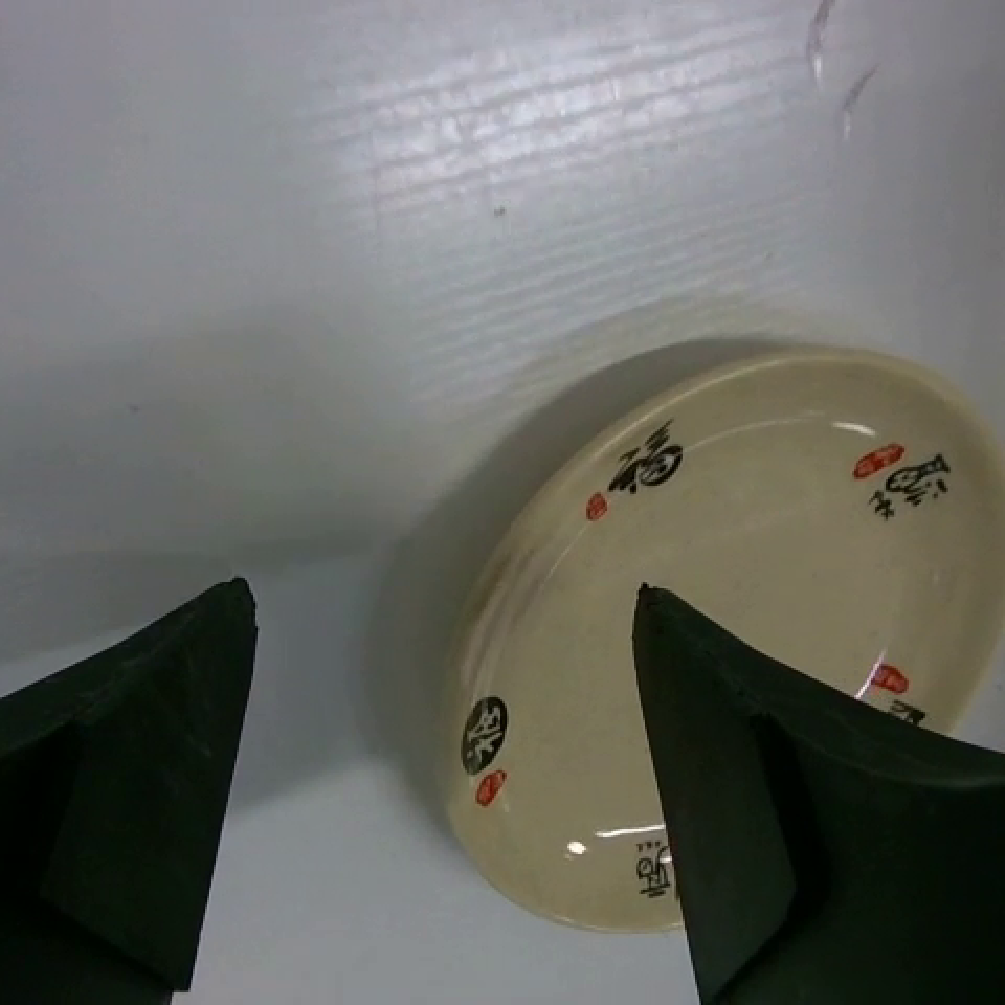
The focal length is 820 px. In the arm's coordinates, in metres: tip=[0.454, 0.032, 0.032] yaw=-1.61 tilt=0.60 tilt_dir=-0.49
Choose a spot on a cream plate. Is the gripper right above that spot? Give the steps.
Cream plate: pixel (815, 493)
Going straight down, the gripper lands at: (424, 566)
Offset right in the image ≈ 0.095 m
Offset up in the image ≈ 0.005 m
Image right, in the arm's axes = (cos(yaw), sin(yaw)) = (cos(-1.61), sin(-1.61)) = (-0.039, -0.999)
Image up, in the arm's axes = (-sin(yaw), cos(yaw)) = (0.999, -0.039)
Move = offset right · image right + offset up · image up = 0.095 · (-0.039, -0.999) + 0.005 · (0.999, -0.039) = (0.001, -0.095) m
New position = tip + move = (0.454, 0.032) + (0.001, -0.095) = (0.455, -0.063) m
Length of the move = √(0.001² + (-0.095)²) = 0.095 m
Lined up (within 0.02 m)? 0.095 ≥ 0.02, so no
